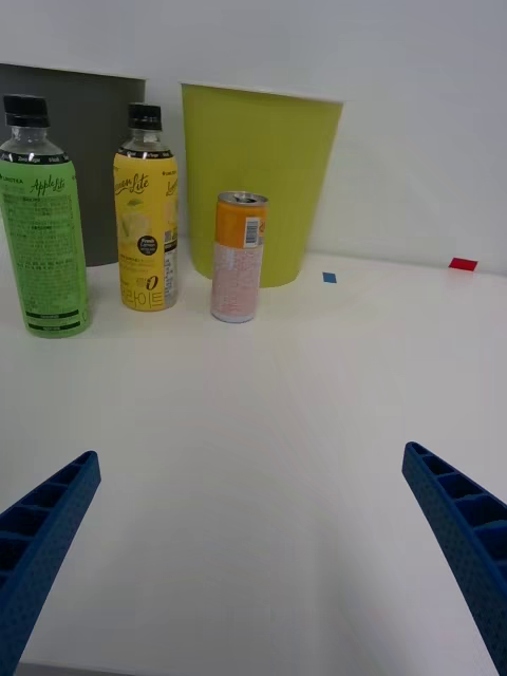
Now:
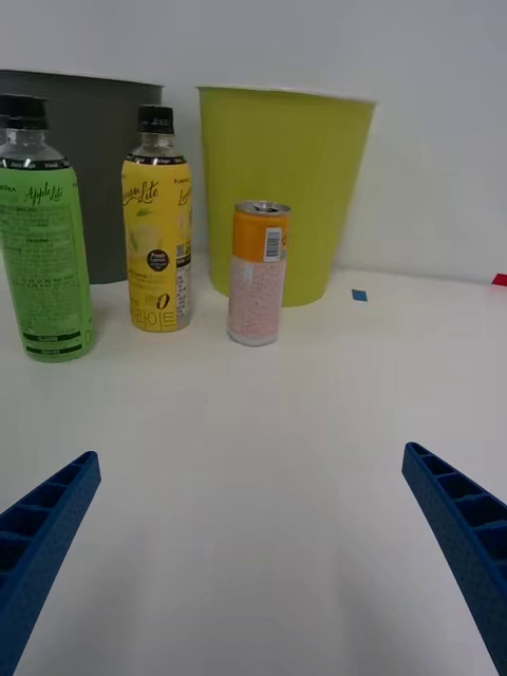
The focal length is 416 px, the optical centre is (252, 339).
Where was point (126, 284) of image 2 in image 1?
[117, 266]
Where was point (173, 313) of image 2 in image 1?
[161, 293]
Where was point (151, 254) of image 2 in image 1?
[141, 239]
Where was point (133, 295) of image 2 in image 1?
[124, 277]
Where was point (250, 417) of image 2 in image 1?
[233, 383]
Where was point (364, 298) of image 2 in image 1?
[334, 280]
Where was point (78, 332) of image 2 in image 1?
[76, 310]
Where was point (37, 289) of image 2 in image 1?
[40, 272]
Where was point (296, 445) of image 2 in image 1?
[273, 405]
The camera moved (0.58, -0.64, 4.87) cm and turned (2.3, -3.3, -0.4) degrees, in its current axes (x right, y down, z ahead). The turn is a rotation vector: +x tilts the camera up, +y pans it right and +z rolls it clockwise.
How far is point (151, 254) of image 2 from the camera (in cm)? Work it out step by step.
Match in image 1: (141, 239)
Lens distortion: small
Corrected for the turn = (141, 239) rotated by (-2.3, 3.3, 0.4) degrees = (168, 257)
Disparity in x = 168 - 151 = 17 px
Pixels from centre = 168 - 252 = -84 px
Depth = (focal length * move right - pixels from centre * move ahead) / disparity = (416 * 0.58 - (-84) * 4.87) / 17 = (241.28 - (-409.08)) / 17 = 650.36 / 17 = 38.3 cm
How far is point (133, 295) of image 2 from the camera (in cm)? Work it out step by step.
Match in image 1: (124, 277)
Lens distortion: small
Corrected for the turn = (124, 277) rotated by (-2.3, 3.3, 0.4) degrees = (151, 294)
Disparity in x = 151 - 133 = 18 px
Pixels from centre = 151 - 252 = -101 px
Depth = (focal length * move right - pixels from centre * move ahead) / disparity = (416 * 0.58 - (-101) * 4.87) / 18 = (241.28 - (-491.87)) / 18 = 733.15 / 18 = 40.7 cm
